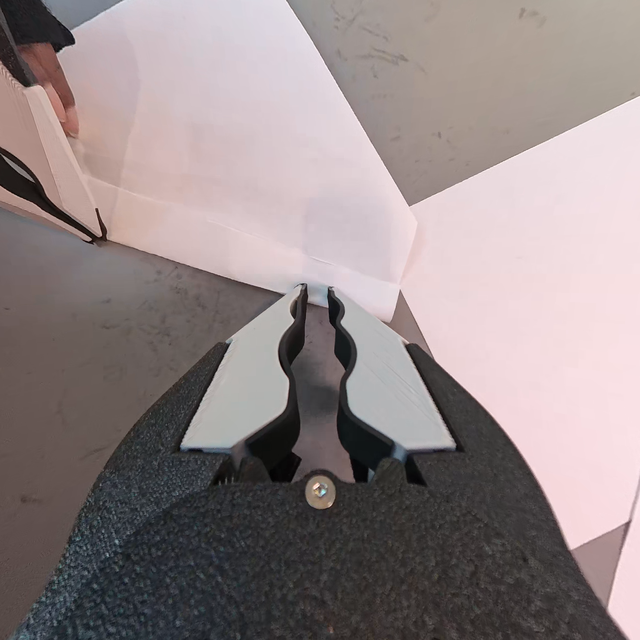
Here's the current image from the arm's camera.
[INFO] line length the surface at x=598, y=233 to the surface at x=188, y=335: 245 millimetres.
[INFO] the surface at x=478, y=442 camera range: 65 millimetres.
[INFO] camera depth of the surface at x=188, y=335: 153 millimetres.
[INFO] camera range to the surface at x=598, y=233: 157 millimetres.
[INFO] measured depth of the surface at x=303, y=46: 156 millimetres.
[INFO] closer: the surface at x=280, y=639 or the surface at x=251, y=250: The surface at x=280, y=639.
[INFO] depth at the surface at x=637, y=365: 156 millimetres.
